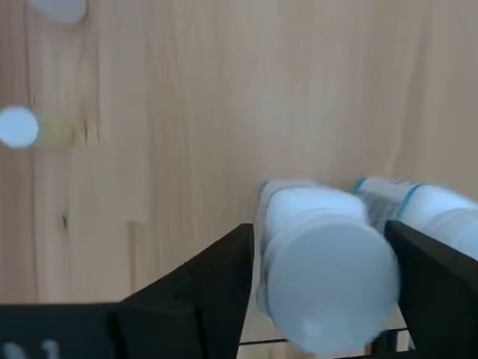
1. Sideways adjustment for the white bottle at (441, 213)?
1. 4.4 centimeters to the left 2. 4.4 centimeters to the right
2.
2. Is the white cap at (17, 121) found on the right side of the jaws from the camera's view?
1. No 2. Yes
1.
